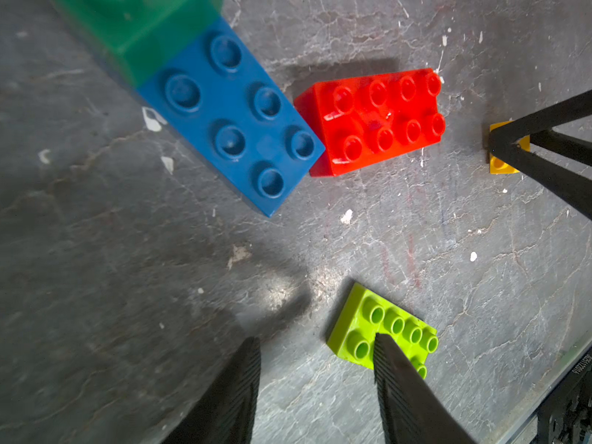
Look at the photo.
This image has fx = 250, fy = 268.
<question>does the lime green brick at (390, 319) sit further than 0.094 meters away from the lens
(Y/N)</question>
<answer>Y</answer>
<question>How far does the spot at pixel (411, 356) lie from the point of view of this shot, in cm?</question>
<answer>13.3</answer>
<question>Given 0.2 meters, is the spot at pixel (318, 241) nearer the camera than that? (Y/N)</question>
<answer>Y</answer>
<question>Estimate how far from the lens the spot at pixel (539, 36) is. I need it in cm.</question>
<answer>17.0</answer>
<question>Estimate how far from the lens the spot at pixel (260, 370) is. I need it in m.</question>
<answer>0.109</answer>
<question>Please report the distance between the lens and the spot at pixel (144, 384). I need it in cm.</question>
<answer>9.3</answer>
